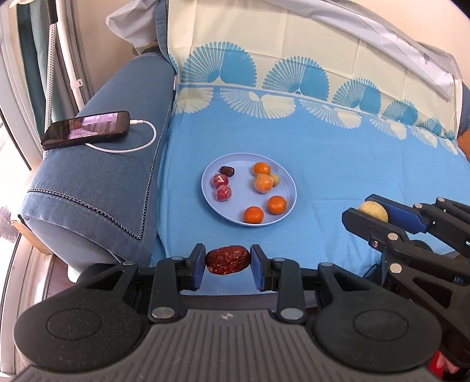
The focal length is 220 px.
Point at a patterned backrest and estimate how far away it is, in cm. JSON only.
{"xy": [294, 59], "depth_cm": 65.6}
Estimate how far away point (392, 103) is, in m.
0.75
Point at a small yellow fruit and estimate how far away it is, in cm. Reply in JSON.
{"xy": [275, 179], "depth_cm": 47.2}
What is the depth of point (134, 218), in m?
0.32
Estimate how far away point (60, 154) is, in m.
0.27
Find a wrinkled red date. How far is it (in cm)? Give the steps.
Position in the image: (228, 260)
Endpoints: (225, 246), (231, 273)
Size in the image = sqrt((231 - 225)^2 + (273 - 246)^2) = 28 px
True size ≈ 1.8 cm
Distance from the camera = focal length * true size / size in the image = 220 * 1.8 / 28 = 14.1 cm
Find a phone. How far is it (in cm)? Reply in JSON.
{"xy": [85, 129], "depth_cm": 29.5}
